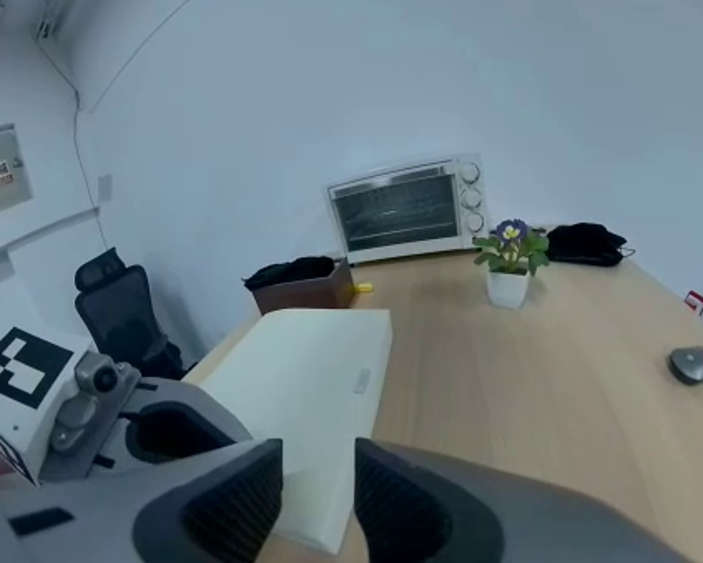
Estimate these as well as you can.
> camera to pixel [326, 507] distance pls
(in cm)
roughly 13.7 cm
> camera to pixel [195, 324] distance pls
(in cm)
roughly 152.6 cm
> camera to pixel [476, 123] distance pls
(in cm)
roughly 75.6 cm
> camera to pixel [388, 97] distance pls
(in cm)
roughly 78.4 cm
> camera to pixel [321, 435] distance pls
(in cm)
roughly 19.6 cm
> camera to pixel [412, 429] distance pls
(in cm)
roughly 24.2 cm
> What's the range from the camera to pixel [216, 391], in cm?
roughly 27.2 cm
